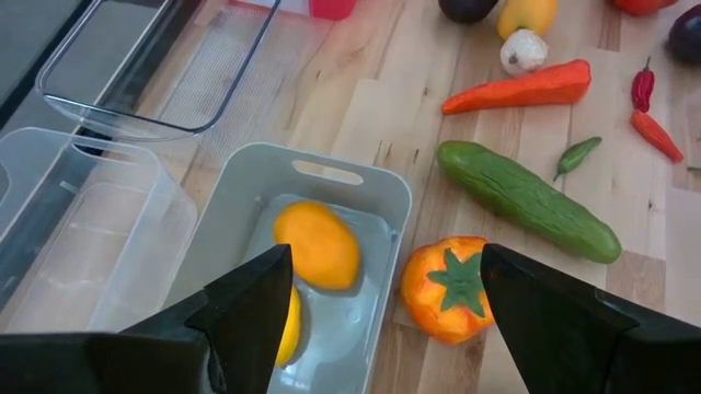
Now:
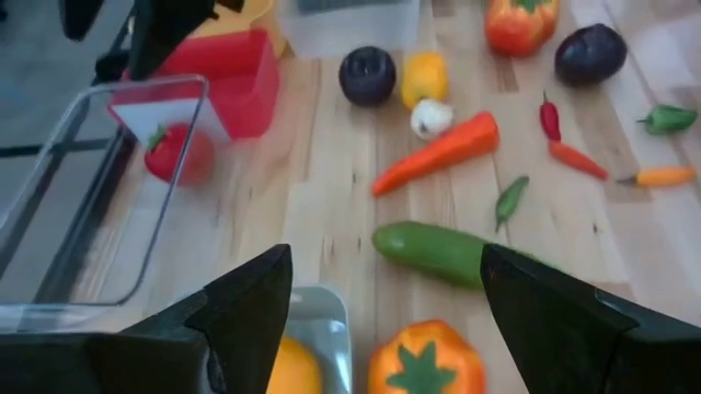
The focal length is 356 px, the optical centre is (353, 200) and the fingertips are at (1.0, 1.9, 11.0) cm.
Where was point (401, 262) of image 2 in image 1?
[458, 179]
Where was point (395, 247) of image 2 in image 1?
[459, 162]
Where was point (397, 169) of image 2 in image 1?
[472, 92]
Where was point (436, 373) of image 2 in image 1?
[475, 278]
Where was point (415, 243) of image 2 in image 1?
[479, 164]
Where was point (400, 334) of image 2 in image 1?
[448, 240]
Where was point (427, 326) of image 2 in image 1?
[474, 240]
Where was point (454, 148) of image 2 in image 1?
[538, 88]
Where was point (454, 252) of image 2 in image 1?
[515, 183]
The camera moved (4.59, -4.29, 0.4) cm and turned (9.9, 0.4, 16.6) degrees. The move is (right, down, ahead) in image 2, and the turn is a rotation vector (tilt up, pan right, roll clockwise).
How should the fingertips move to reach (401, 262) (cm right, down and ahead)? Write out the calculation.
In image 1: (458, 179)
Lens distortion: small
With the camera's turn undone = (458, 179) rotated by (-9.9, -0.4, -16.6) degrees = (454, 211)
Shift in x = 454 − 401 = 53 px
Pixels from centre = 454 − 353 = 101 px
Depth = (focal length × move right − pixels from centre × move ahead) / shift = (356 × 4.59 − 101 × 0.4) / 53 = (1634.04 − 40.4) / 53 = 1593.64 / 53 = 30.1 cm
Right of the camera = (x − centre x) × depth / focal length = (401 − 353) × 30.1 / 356 = 4.1 cm
Down from the camera = (y − centre y) × depth / focal length = (262 − 200) × 30.1 / 356 = 5.2 cm
From the fingertips = (right, down, depth) − fingertips = (4.1, 5.2, 30.1) − (1.0, 1.9, 11.0) = (3.1, 3.3, 19.1) cm
Between the fingers? no
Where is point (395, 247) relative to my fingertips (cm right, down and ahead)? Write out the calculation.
In image 1: (459, 162)
Lens distortion: small
With the camera's turn undone = (459, 162) rotated by (-9.9, -0.4, -16.6) degrees = (449, 195)
Shift in x = 449 − 395 = 54 px
Pixels from centre = 449 − 353 = 96 px
Depth = (focal length × move right − pixels from centre × move ahead) / shift = (356 × 4.59 − 96 × 0.4) / 54 = (1634.04 − 38.4) / 54 = 1595.64 / 54 = 29.5 cm
Right of the camera = (x − centre x) × depth / focal length = (395 − 353) × 29.5 / 356 = 3.5 cm
Down from the camera = (y − centre y) × depth / focal length = (247 − 200) × 29.5 / 356 = 3.9 cm
From the fingertips = (right, down, depth) − fingertips = (3.5, 3.9, 29.5) − (1.0, 1.9, 11.0) = (2.5, 2.0, 18.5) cm
Between the fingers? no
